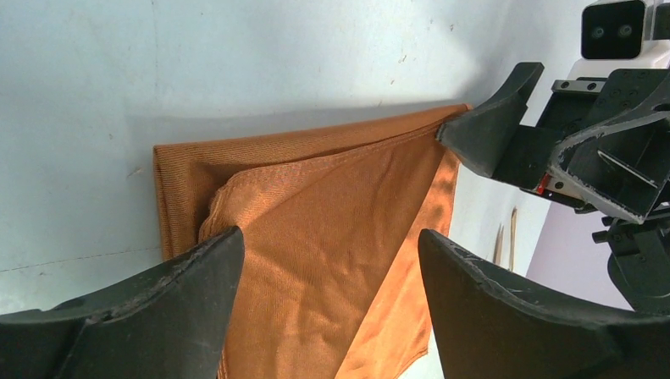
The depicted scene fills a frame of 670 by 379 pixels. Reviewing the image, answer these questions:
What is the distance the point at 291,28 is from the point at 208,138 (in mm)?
56

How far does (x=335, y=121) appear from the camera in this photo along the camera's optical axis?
7.08 inches

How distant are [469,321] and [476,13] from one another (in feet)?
0.783

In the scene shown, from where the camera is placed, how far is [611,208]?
0.693 feet

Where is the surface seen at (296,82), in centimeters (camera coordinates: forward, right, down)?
(15.5, -1.6, -4.6)

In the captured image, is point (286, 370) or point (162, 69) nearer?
point (162, 69)

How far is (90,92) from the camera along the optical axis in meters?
0.100

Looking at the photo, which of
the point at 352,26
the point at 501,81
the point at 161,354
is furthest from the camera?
the point at 501,81

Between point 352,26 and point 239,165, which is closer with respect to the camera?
point 239,165

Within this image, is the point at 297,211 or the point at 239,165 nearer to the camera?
the point at 239,165

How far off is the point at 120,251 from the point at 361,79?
13.3 centimetres

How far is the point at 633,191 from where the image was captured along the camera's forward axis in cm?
21.8

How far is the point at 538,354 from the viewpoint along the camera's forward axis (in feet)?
0.211

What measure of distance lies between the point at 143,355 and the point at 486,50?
0.305 meters

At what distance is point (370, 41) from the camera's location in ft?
0.603

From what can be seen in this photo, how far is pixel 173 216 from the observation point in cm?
12.6

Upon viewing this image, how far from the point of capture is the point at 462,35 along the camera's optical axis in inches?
9.99

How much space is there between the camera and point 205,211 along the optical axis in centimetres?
13.5

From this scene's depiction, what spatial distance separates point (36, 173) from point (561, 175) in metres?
0.227

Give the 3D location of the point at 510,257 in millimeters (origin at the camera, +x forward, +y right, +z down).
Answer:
(564, 271, 106)

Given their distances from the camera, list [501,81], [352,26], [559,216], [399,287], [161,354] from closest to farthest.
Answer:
[161,354]
[352,26]
[399,287]
[501,81]
[559,216]

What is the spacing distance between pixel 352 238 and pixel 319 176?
53 millimetres

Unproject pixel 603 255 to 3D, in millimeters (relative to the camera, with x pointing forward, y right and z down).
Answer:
(682, 502, 125)
